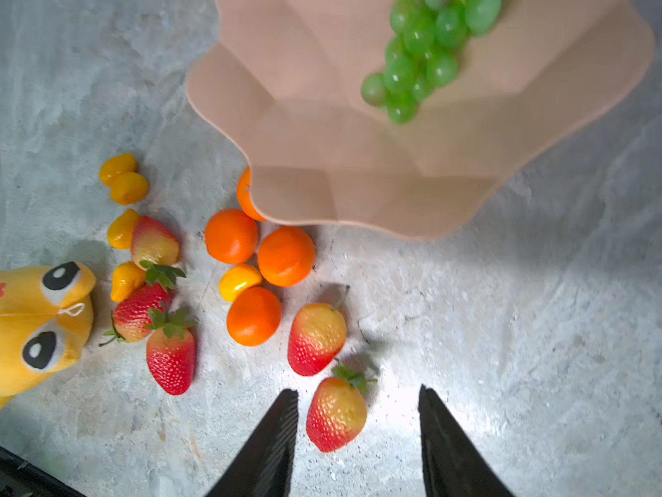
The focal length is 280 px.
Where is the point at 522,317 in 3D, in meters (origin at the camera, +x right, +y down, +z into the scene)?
(0.124, 0.042, 0.170)

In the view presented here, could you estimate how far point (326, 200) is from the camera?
6.87 inches

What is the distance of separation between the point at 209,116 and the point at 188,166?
111 millimetres

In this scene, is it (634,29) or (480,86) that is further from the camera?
(480,86)

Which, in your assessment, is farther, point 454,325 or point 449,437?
point 454,325

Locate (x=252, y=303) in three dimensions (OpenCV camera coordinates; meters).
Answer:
(-0.058, 0.039, 0.218)

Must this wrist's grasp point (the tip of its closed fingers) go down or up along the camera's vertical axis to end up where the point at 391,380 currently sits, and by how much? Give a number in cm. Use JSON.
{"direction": "down", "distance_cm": 4.2}

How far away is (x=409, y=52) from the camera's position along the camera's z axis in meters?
0.16

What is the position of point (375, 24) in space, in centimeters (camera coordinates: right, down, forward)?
(3.3, -15.6, 20.3)

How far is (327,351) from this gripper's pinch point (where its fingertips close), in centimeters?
10.4

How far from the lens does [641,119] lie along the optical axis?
0.15 meters

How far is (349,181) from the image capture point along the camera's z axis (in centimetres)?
18.5

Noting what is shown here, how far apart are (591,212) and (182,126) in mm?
342

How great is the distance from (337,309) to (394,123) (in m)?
0.14

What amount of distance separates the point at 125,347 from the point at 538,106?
40.6cm

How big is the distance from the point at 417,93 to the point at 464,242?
97 mm

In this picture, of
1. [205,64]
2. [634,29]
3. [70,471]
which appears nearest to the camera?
[634,29]

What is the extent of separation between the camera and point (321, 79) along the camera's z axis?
215mm

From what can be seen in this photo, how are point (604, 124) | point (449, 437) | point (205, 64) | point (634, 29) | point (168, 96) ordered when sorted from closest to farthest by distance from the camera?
point (449, 437)
point (634, 29)
point (604, 124)
point (205, 64)
point (168, 96)

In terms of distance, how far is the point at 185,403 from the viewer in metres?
0.28

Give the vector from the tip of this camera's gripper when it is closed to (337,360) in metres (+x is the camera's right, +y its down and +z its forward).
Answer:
(-0.002, 0.027, 0.109)

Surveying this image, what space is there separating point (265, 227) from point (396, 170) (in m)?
0.12

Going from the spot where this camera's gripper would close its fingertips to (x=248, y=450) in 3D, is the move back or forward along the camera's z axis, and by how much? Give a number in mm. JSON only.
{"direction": "back", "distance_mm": 22}

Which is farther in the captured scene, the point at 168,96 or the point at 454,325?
the point at 168,96

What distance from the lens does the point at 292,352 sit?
20.8 centimetres

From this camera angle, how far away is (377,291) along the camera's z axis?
20.8cm

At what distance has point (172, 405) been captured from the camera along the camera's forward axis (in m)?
0.29
